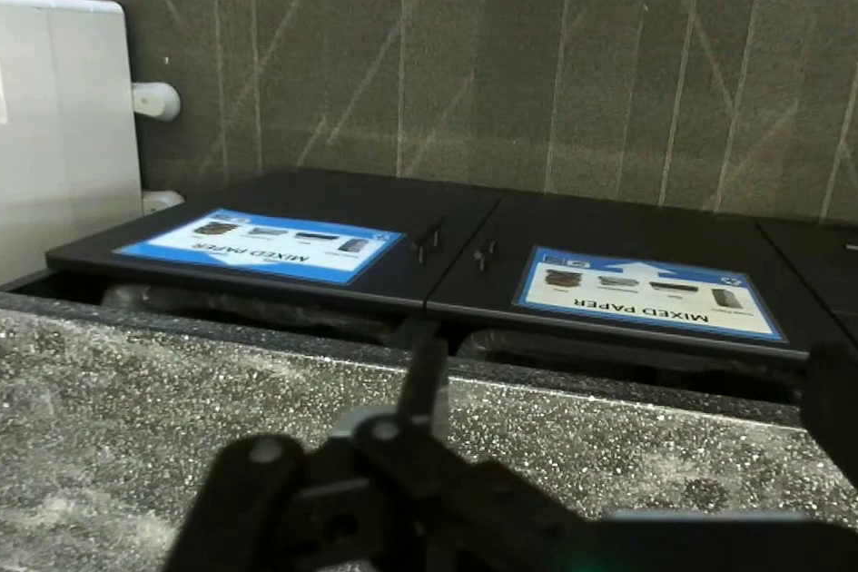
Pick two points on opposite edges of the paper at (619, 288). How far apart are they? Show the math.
Actual size: about 28.2 cm
Endpoints: (526, 276), (764, 308)
Apparent size = sqrt((764 - 526)^2 + (308 - 276)^2) = 240 px
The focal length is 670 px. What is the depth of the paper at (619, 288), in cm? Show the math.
Depth = focal length * actual size / apparent size = 670 * 28.2 / 240 = 78.7 cm
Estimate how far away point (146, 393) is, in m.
0.588
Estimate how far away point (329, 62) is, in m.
1.334
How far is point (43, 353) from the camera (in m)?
0.592
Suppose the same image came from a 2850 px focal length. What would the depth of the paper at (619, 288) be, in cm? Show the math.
Depth = focal length * actual size / apparent size = 2850 * 28.2 / 240 = 334.9 cm
